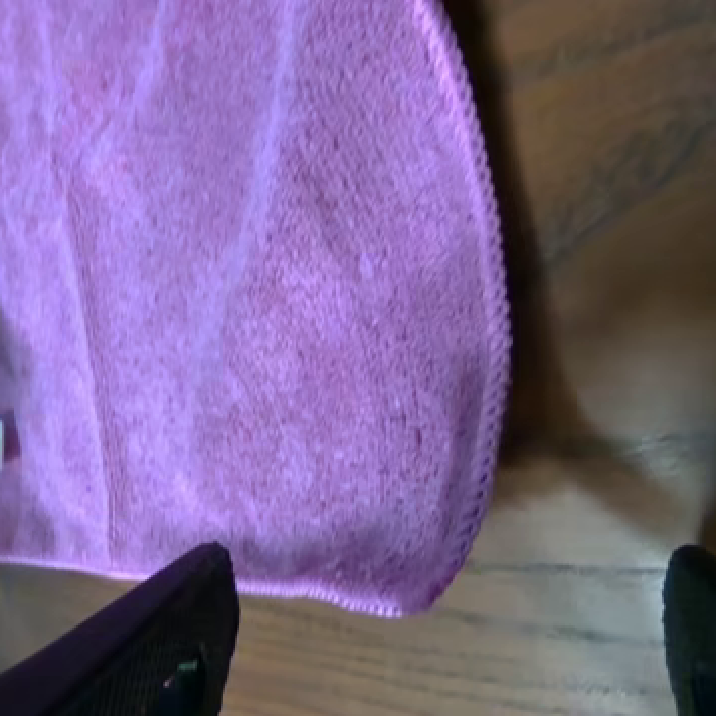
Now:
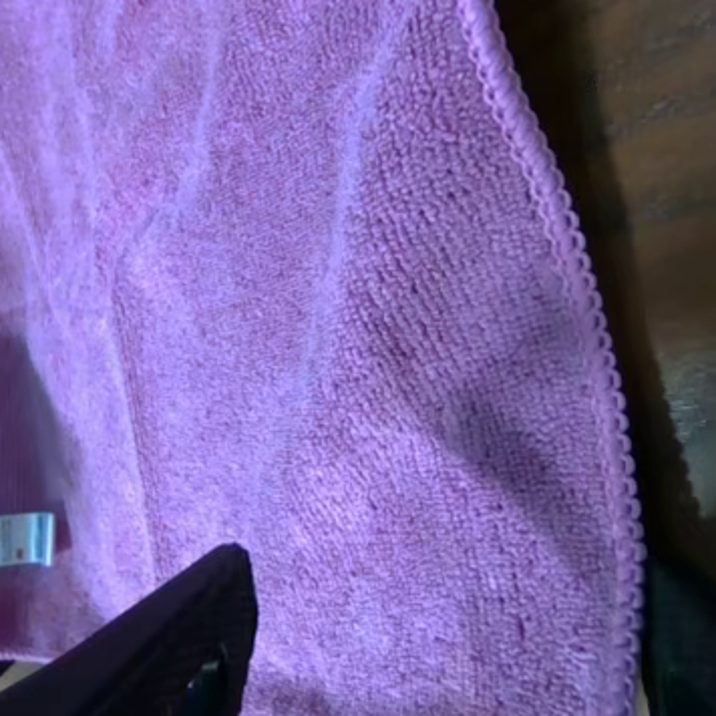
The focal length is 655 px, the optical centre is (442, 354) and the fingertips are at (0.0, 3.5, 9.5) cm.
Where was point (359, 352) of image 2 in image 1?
[289, 204]
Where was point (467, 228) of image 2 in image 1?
[380, 88]
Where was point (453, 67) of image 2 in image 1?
out of view
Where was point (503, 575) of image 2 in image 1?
[406, 395]
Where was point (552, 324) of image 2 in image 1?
[446, 168]
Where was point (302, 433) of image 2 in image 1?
[240, 288]
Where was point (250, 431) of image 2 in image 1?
[195, 308]
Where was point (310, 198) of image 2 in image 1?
[254, 84]
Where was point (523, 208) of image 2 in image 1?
[424, 67]
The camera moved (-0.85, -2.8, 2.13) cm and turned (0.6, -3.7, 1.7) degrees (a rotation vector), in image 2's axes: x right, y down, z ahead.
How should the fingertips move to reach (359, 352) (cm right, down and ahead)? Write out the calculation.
Match in image 1: (289, 204)
Lens distortion: small
With the camera's turn undone = (289, 204) rotated by (-0.6, 3.7, -1.7) degrees = (329, 217)
Parallax in y = 217 - 352 = -135 px
Pixels from centre = 217 - 354 = -137 px
Depth = (focal length * move down - pixels from centre * move ahead) / parallax = (655 * (-2.8) - (-137) * 2.13) / (-135) = (-1834 - (-291.81)) / (-135) = -1542.19 / (-135) = 11.4 cm
Right of the camera = (x - centre x) * depth / focal length = (359 - 442) * 11.4 / 655 = -1.4 cm
Down from the camera = (y - centre y) * depth / focal length = (352 - 354) * 11.4 / 655 = 0.0 cm
Offset = (right, down, depth) - fingertips = (-1.4, 0.0, 11.4) - (0.0, 3.5, 9.5) = (-1.4, -3.5, 1.9) cm
Is that point where the fingertips would close? no
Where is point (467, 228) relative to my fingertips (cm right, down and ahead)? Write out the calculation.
Match in image 1: (380, 88)
Lens distortion: small
With the camera's turn undone = (380, 88) rotated by (-0.6, 3.7, -1.7) degrees = (415, 98)
Parallax in y = 98 - 228 = -130 px
Pixels from centre = 98 - 354 = -256 px
Depth = (focal length * move down - pixels from centre * move ahead) / parallax = (655 * (-2.8) - (-256) * 2.13) / (-130) = (-1834 - (-545.28)) / (-130) = -1288.72 / (-130) = 9.9 cm
Right of the camera = (x - centre x) * depth / focal length = (467 - 442) * 9.9 / 655 = 0.4 cm
Down from the camera = (y - centre y) * depth / focal length = (228 - 354) * 9.9 / 655 = -1.9 cm
Offset = (right, down, depth) - fingertips = (0.4, -1.9, 9.9) - (0.0, 3.5, 9.5) = (0.4, -5.4, 0.4) cm
Is that point where the fingertips would close? no
